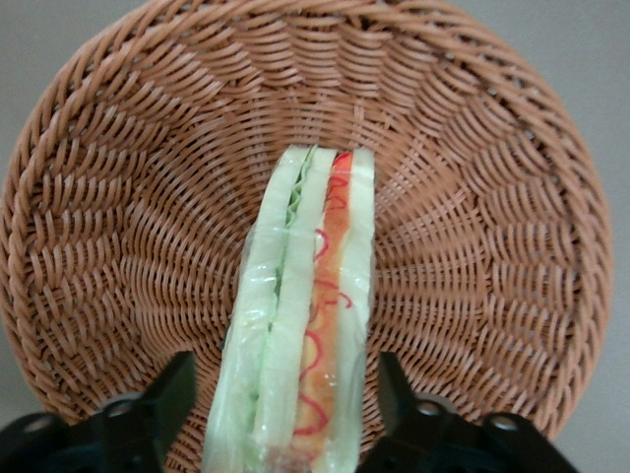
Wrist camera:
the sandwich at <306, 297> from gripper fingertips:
0.041 m.
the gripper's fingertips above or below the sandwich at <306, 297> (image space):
Below.
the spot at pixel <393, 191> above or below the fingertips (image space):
Above.
